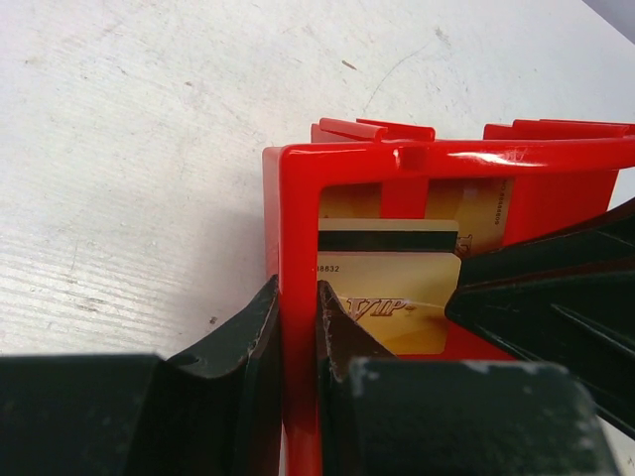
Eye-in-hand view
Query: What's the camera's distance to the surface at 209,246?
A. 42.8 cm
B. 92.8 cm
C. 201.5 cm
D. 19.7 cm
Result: D.
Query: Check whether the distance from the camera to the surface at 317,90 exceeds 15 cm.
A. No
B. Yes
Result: B.
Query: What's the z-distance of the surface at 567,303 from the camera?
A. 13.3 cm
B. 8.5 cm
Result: A.
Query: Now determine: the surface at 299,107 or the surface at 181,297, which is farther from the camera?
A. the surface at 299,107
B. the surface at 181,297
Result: A.
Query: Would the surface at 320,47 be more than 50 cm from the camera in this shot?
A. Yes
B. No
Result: B.
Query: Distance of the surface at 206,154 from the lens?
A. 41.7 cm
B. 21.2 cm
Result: B.
